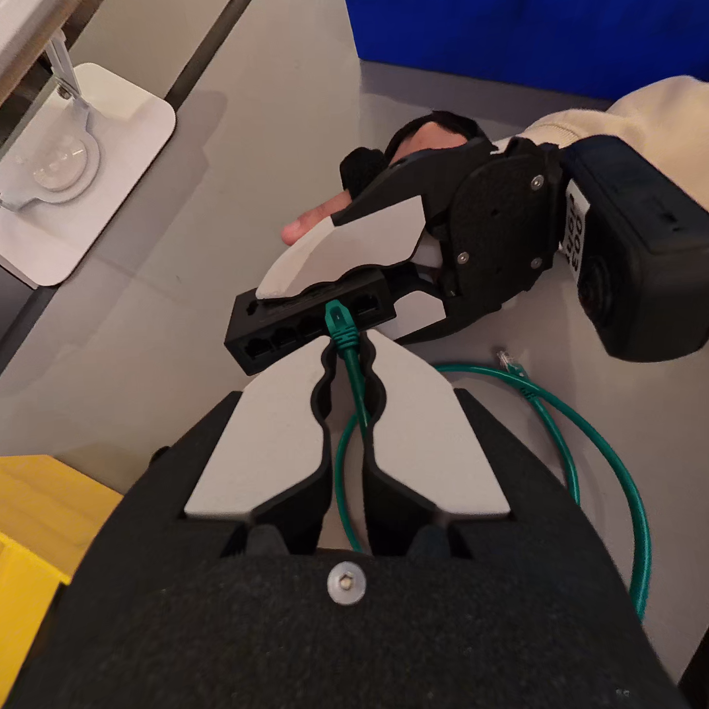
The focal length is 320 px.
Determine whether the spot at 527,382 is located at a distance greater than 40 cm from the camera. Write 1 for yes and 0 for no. 0
